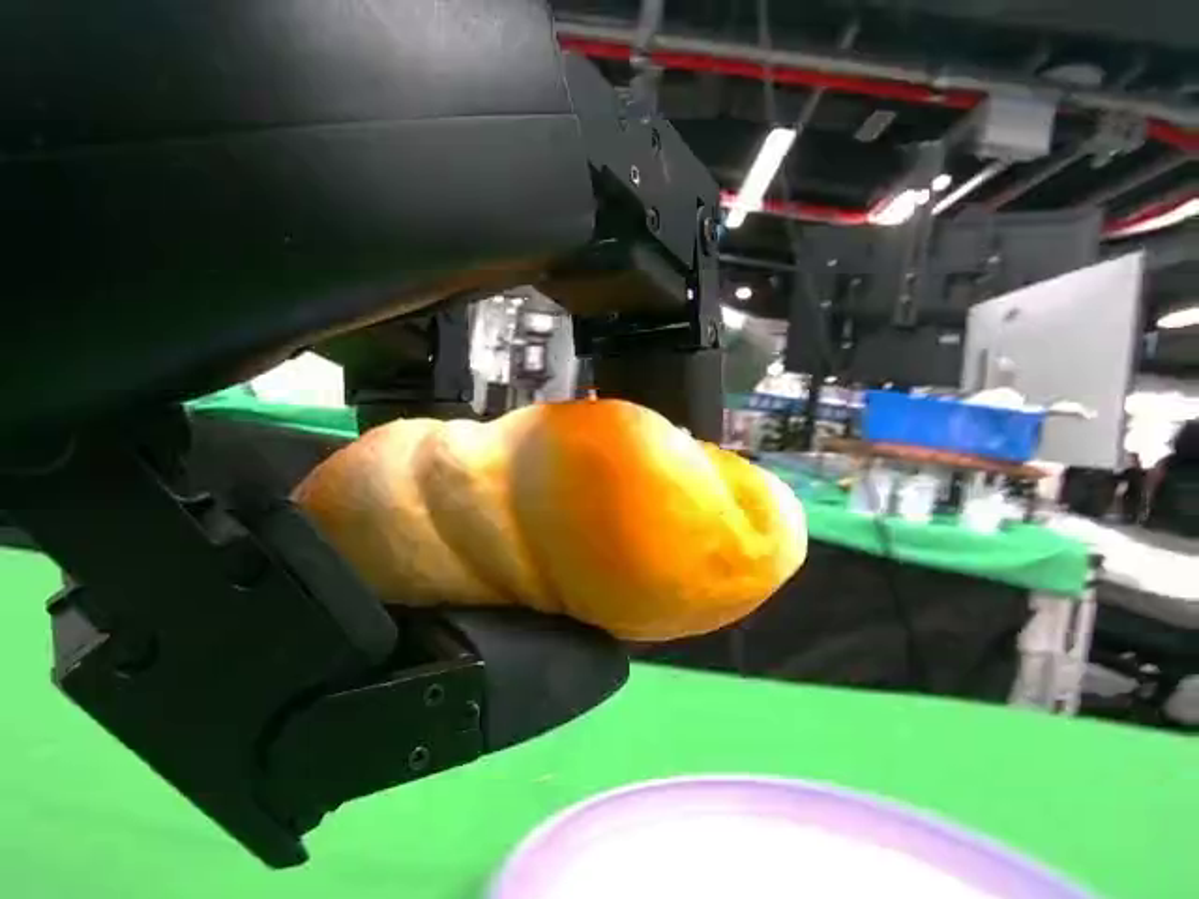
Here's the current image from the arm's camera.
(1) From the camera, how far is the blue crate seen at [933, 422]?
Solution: 101.8 centimeters
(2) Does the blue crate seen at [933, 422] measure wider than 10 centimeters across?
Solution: no
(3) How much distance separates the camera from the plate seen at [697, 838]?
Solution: 27.1 centimeters
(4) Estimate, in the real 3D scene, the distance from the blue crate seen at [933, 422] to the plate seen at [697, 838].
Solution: 87.4 centimeters
